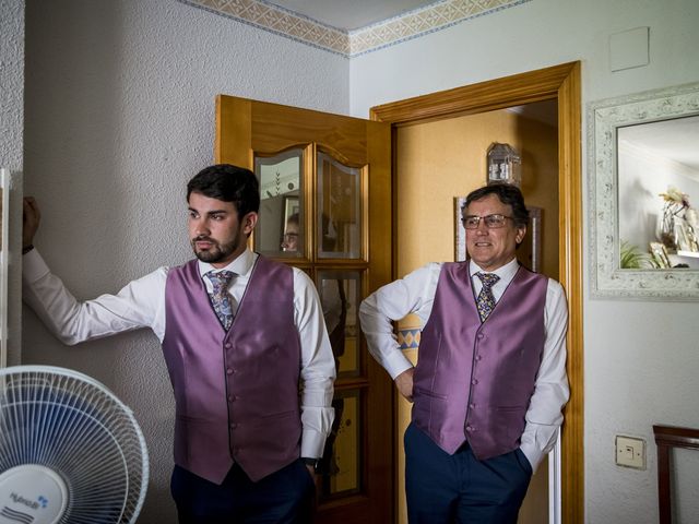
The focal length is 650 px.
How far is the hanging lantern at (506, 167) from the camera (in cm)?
378.5
